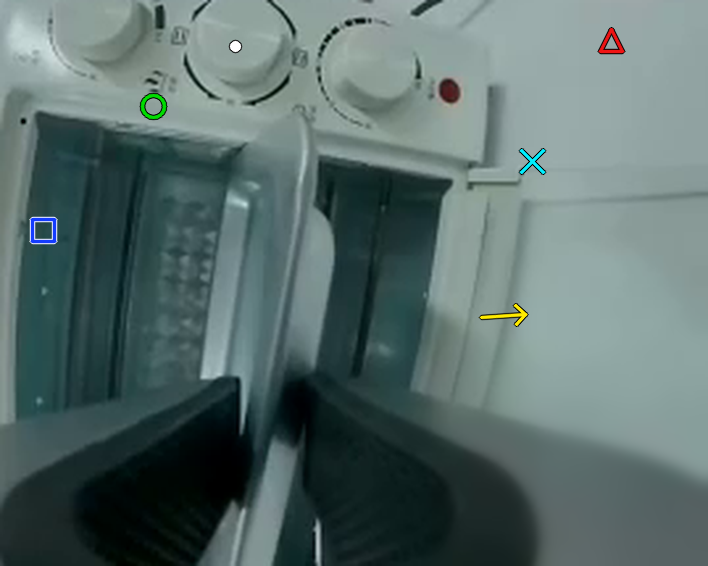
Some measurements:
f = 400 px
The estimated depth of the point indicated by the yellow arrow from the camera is 19.0 centimeters.
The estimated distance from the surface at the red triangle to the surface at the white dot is 16.6 centimeters.
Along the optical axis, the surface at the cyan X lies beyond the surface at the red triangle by 5.2 centimeters.
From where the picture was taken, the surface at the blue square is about 17.0 centimeters away.
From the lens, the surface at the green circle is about 14.2 centimeters away.
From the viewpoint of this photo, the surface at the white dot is 13.3 centimeters away.
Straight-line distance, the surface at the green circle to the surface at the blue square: 10.0 centimeters.
